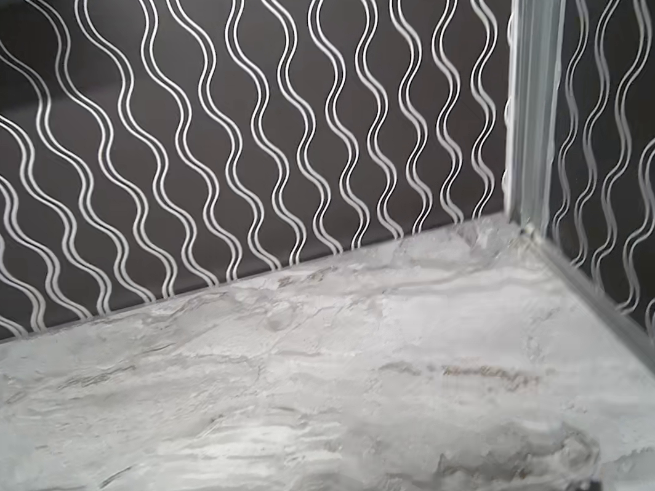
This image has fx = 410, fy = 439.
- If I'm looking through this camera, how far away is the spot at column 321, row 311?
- About 42.1 centimeters.
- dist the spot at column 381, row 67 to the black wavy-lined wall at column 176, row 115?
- ~21.8 centimeters
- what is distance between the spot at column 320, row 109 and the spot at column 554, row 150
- About 26.6 centimeters apart.
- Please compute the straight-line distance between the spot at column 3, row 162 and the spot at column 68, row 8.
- About 16.5 centimeters.
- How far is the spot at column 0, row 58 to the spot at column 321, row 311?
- About 36.9 centimeters apart.
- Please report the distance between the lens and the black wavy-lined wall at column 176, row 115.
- Roughly 45.6 centimeters.
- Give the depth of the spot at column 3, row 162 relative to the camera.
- Approximately 46.3 centimeters.
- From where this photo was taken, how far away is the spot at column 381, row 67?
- I'd say 44.6 centimeters.
